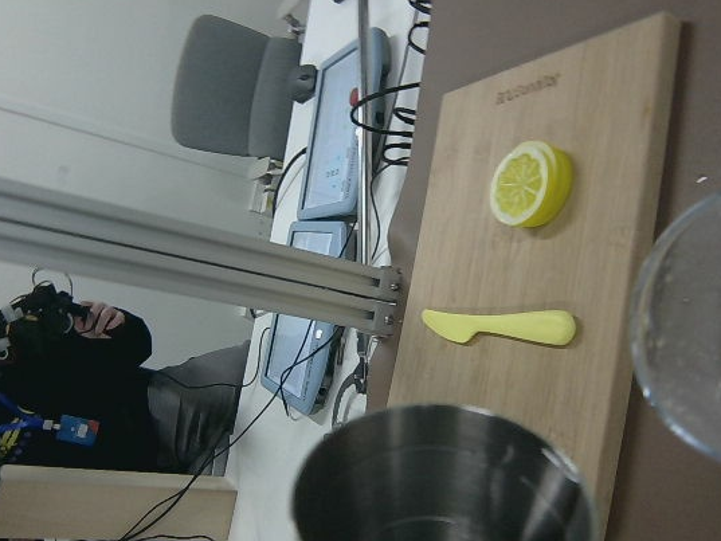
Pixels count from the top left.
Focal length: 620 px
What is the depth value of the surface at 10,11?
A) 0.804 m B) 1.324 m C) 2.183 m D) 3.598 m

C)

The surface at 228,164 and the surface at 402,321: which is further from the camera?
A) the surface at 228,164 B) the surface at 402,321

A)

distance from camera to the surface at 289,334?
A) 2.041 m B) 0.531 m C) 1.041 m D) 0.271 m

C)

From where the camera is, is the surface at 112,389 the more distant one compared to the surface at 596,493?
A) No B) Yes

B)

Work out how far the surface at 305,238 is from the camera's viewpoint.
A) 0.572 m B) 1.057 m C) 1.953 m

B)

Kindly provide the distance between the surface at 402,321 and the surface at 112,389.
A) 1.080 m B) 3.498 m C) 1.944 m

A)

Measure how far the surface at 10,11 and the surface at 289,334 are from each other.
A) 8.462 m B) 5.126 m C) 3.105 m D) 1.881 m

D)

